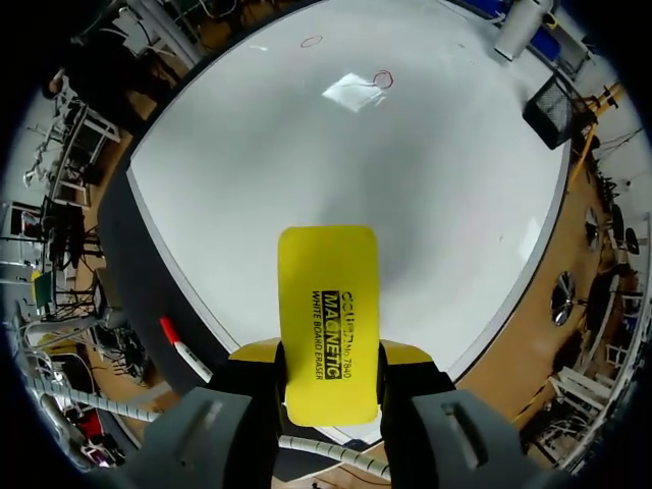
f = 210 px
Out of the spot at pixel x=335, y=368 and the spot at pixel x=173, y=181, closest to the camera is the spot at pixel x=335, y=368.
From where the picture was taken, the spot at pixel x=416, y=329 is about 17.3 cm away.
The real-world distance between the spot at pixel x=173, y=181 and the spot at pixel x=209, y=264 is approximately 13.5 cm.
